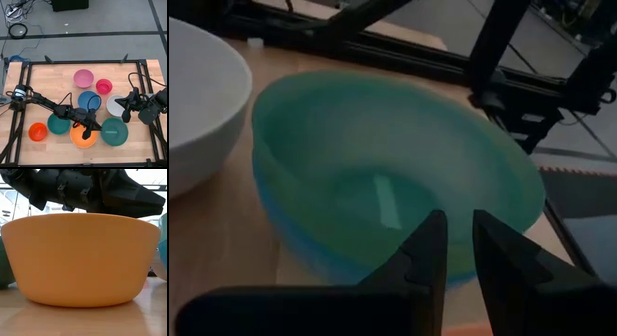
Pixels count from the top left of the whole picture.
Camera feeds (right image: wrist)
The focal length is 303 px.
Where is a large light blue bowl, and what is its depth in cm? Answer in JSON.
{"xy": [301, 232], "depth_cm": 13.3}
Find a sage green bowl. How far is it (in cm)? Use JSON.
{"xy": [385, 159], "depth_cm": 25.1}
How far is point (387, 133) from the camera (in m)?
0.250
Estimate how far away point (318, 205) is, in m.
0.135
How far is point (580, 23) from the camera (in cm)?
475.6
